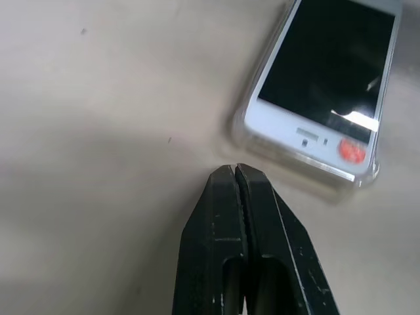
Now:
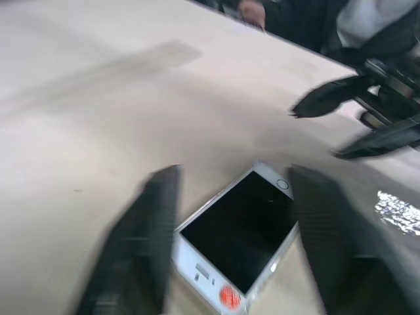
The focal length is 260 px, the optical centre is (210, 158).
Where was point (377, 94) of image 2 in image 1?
out of view
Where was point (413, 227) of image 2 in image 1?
out of view
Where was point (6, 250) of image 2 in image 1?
[6, 104]
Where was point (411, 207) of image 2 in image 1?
out of view
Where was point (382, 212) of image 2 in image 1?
out of view
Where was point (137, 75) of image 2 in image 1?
out of view
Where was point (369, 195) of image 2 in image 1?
out of view
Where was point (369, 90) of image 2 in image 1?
out of view
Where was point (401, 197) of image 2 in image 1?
out of view
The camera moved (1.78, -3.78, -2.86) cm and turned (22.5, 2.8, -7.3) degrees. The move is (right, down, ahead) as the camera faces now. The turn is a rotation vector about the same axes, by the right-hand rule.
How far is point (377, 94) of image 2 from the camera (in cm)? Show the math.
Same point in image 1: out of view, so can't triangulate
Depth by eye: about 21.5 cm
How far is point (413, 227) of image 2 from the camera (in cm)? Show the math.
Same point in image 1: out of view, so can't triangulate
Depth by eye: about 22.0 cm
